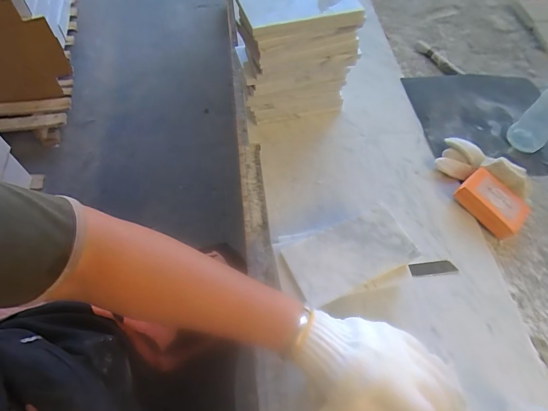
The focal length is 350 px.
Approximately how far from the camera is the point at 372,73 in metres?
0.649

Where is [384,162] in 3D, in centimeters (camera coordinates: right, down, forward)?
(17.5, -6.8, 55.1)

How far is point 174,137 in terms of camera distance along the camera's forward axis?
137.9 centimetres

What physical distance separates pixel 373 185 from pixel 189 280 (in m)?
0.339

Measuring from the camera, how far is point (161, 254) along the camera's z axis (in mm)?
290

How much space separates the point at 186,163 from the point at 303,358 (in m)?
1.138

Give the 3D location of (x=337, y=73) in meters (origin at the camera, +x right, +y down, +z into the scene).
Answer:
(0.095, -0.199, 0.523)

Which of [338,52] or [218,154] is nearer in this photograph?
[338,52]

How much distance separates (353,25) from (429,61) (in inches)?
12.09

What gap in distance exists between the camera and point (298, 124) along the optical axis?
0.572 metres

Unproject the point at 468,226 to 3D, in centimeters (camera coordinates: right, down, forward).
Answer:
(28.1, 3.1, 50.1)

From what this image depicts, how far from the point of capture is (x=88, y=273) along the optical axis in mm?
264

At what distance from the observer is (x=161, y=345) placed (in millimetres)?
482

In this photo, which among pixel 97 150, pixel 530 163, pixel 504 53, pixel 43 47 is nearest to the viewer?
pixel 530 163

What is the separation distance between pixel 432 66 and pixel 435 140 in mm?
204

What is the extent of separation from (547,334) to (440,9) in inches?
27.58

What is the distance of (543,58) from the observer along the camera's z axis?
72.5 centimetres

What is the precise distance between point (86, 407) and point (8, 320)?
0.527 feet

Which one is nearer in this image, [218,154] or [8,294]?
[8,294]

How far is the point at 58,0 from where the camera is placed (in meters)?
1.223

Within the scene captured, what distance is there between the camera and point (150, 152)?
4.366 ft

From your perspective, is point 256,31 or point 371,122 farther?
point 371,122

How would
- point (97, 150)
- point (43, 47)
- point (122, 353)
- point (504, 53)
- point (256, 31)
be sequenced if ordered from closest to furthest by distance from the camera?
point (256, 31)
point (122, 353)
point (504, 53)
point (43, 47)
point (97, 150)
